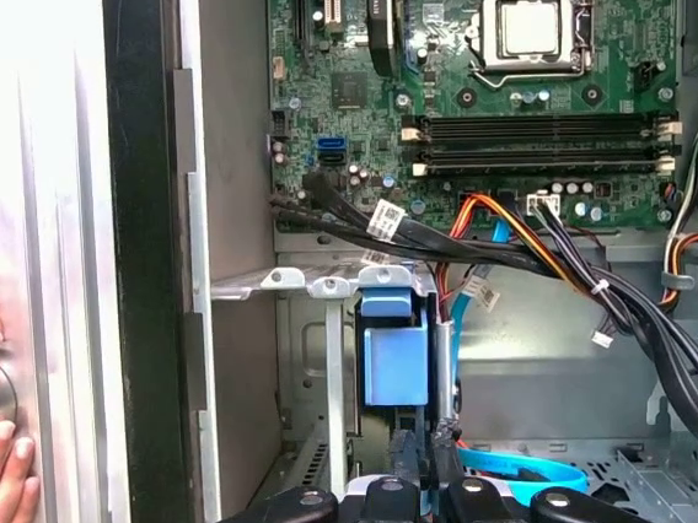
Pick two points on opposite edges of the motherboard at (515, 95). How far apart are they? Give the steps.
Actual size ≈ 24.1 cm
Edge pixels: (272, 95), (675, 95)
Size in pixels = 675 - 272 = 403 px
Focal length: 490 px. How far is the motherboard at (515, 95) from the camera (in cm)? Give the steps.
Depth = focal length × actual size / size in pixels = 490 × 24.1 / 403 = 29.3 cm
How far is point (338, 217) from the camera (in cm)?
26.6
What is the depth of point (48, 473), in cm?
34.0
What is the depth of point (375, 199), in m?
0.30
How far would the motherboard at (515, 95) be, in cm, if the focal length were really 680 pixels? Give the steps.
Depth = focal length × actual size / size in pixels = 680 × 24.1 / 403 = 40.7 cm
